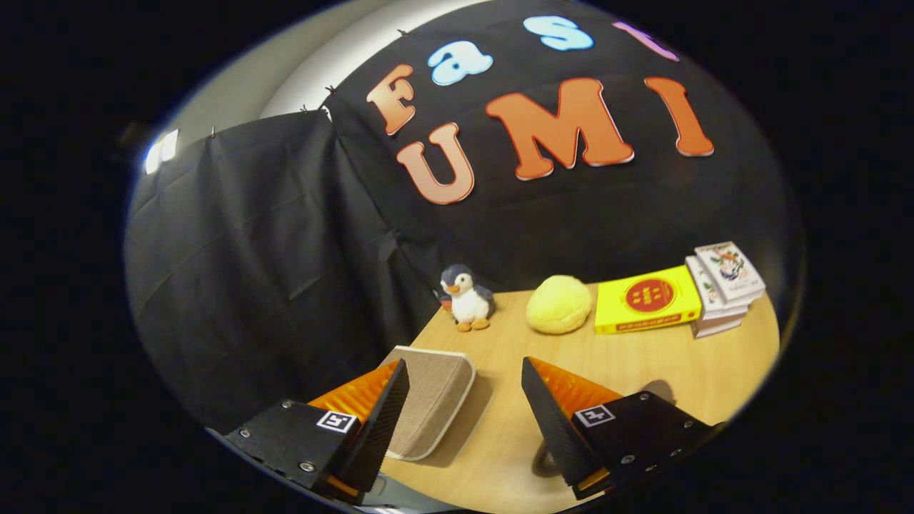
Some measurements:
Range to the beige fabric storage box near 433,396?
about 32.0 cm
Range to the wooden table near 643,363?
about 35.1 cm
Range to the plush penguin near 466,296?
about 70.4 cm
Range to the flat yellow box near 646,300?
about 45.5 cm
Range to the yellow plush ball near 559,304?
about 53.4 cm
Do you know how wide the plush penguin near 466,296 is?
about 12.6 cm
